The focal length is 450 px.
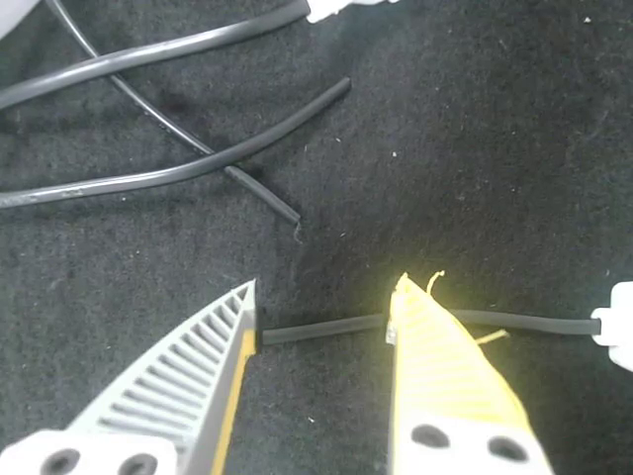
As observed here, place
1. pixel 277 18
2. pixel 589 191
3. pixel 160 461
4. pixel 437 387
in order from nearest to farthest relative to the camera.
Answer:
pixel 160 461 < pixel 437 387 < pixel 277 18 < pixel 589 191

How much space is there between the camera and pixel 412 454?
7.4 cm

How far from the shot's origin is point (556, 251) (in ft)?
0.494

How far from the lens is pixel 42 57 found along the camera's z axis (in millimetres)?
151

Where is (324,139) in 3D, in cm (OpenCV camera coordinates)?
(0.7, -3.1, 15.1)

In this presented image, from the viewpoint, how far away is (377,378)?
150 mm

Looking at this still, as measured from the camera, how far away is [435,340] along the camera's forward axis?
0.107 meters

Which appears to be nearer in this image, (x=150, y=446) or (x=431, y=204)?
(x=150, y=446)

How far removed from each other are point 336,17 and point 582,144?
92 millimetres

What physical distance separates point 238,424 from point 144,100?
0.364 feet

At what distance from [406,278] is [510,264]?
3.6 centimetres

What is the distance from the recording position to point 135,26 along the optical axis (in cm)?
15.2

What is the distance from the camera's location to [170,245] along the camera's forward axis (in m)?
0.151

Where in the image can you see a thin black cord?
(321, 330)

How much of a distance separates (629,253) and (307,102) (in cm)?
11.9

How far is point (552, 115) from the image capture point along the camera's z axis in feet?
0.495

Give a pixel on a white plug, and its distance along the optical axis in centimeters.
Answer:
(620,328), 14.2 centimeters

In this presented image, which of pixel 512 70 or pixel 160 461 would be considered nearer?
pixel 160 461

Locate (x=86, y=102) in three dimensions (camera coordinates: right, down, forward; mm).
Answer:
(-73, -43, 151)
